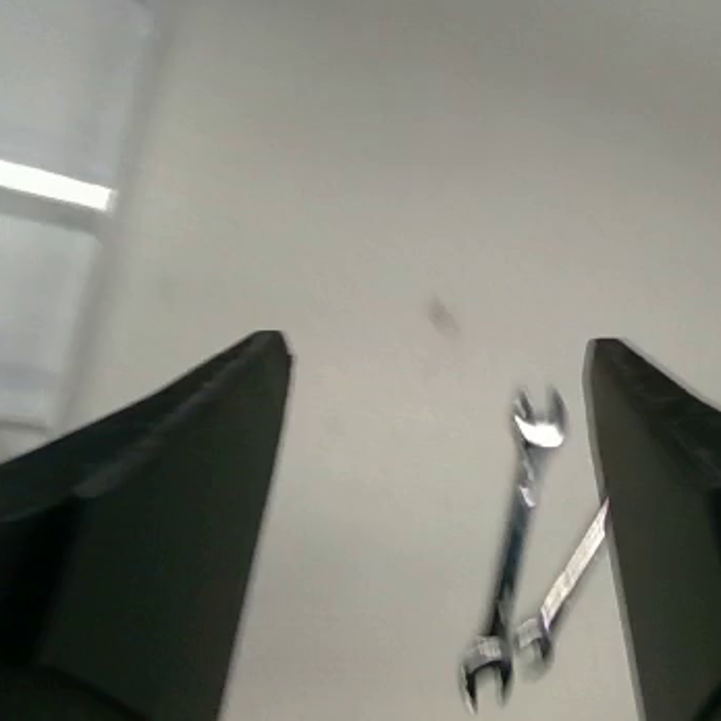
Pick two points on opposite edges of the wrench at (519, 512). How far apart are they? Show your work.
Physical size ≈ 13.2 cm
Edges: (487, 672), (541, 410)
Size in the image = sqrt((541 - 487)^2 + (672 - 410)^2) = 268 px
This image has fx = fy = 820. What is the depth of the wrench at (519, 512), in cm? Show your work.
Distance = focal length * physical size / size in the image = 820 * 13.2 / 268 = 40.4 cm
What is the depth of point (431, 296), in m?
0.405
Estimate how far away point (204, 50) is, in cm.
36.2
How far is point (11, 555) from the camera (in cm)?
6.2
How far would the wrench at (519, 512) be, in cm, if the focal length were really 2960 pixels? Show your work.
Distance = focal length * physical size / size in the image = 2960 * 13.2 / 268 = 145.8 cm
